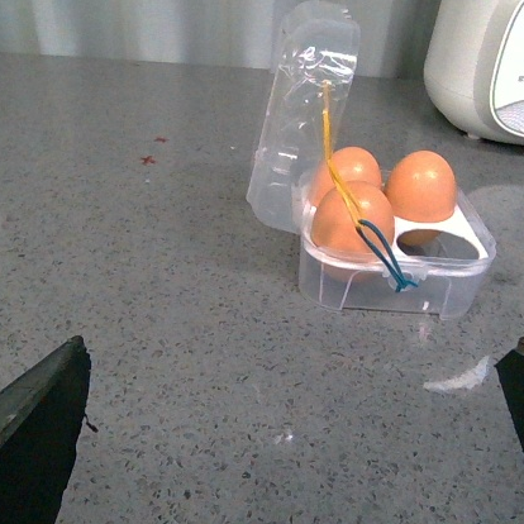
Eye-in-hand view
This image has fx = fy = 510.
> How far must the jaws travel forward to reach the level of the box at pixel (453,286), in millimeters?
141 mm along the approach axis.
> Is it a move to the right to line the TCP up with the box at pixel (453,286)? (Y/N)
Y
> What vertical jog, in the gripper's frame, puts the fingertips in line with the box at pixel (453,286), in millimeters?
Move 79 mm down.
